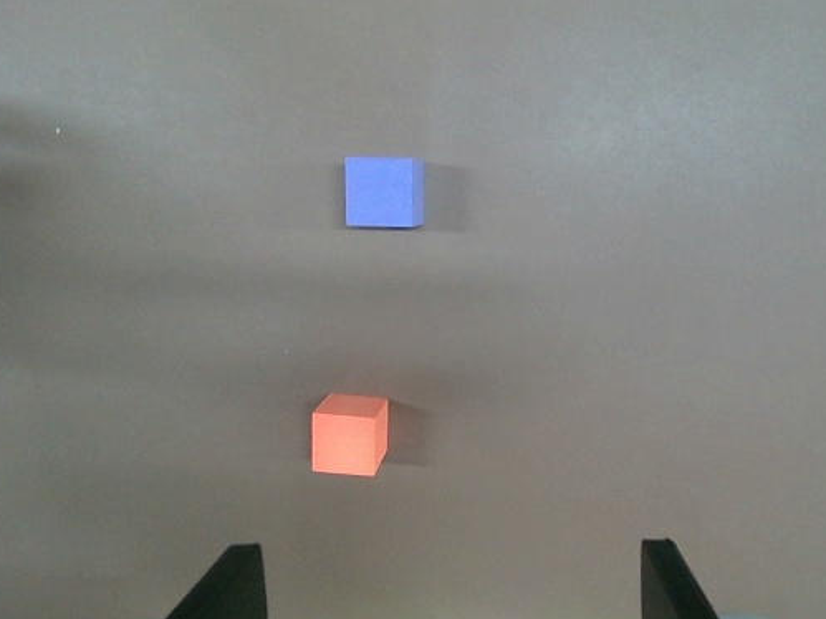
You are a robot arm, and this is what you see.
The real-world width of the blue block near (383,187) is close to 2.6in.
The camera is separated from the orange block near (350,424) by 24.1in.
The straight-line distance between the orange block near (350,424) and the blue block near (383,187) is 8.9in.
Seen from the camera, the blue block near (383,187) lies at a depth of 21.9in.
